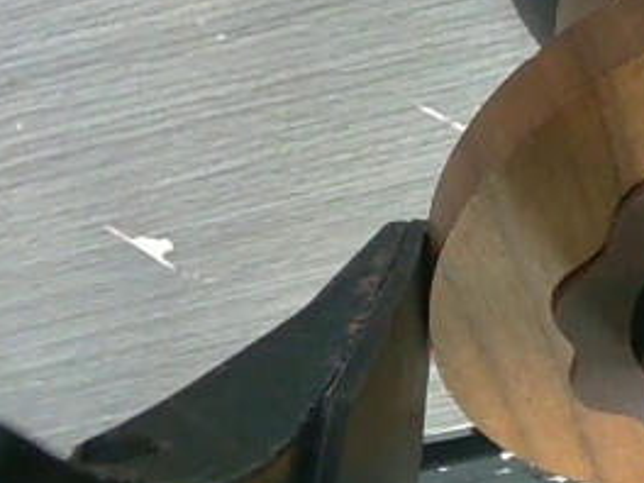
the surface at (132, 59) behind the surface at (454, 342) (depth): 0.169 m
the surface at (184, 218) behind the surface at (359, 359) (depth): 0.239 m
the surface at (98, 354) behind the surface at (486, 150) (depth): 0.252 m
